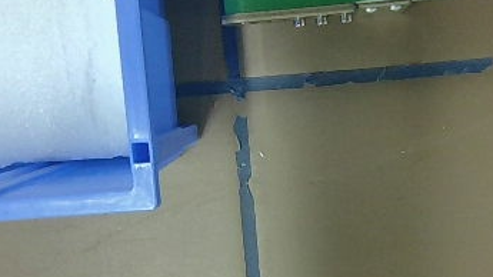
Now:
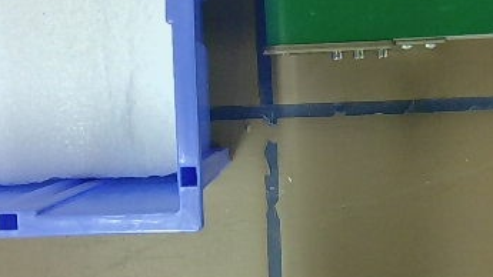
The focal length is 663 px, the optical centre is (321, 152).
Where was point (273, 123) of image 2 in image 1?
[241, 97]
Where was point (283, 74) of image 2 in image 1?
[249, 46]
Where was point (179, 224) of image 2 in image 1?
[133, 203]
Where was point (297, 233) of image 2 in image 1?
[272, 209]
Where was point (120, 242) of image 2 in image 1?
[91, 226]
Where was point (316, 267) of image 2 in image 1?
[293, 244]
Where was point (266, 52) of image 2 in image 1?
[225, 21]
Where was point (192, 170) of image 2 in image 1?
[144, 146]
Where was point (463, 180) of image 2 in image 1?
[440, 148]
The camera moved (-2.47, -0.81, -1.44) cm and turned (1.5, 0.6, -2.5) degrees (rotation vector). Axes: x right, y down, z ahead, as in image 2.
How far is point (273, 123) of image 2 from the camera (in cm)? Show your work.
In image 1: (241, 97)
Lens distortion: small
Without the rotation = (241, 97) rotated by (-1.5, -0.6, 2.5) degrees = (236, 111)
Parallax in x = 236 − 273 = -37 px
Pixels from centre = 236 − 321 = -85 px
Depth = (focal length × move right − pixels from centre × move ahead) ÷ parallax = (663 × (-2.47) − (-85) × (-1.44)) ÷ (-37) = (-1637.61 − 122.4) ÷ (-37) = -1760.01 ÷ (-37) = 47.6 cm
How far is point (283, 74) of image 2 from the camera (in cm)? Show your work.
In image 1: (249, 46)
Lens distortion: small
Without the rotation = (249, 46) rotated by (-1.5, -0.6, 2.5) degrees = (247, 60)
Parallax in x = 247 − 283 = -36 px
Pixels from centre = 247 − 321 = -74 px
Depth = (focal length × move right − pixels from centre × move ahead) ÷ parallax = (663 × (-2.47) − (-74) × (-1.44)) ÷ (-36) = (-1637.61 − 106.56) ÷ (-36) = -1744.17 ÷ (-36) = 48.4 cm
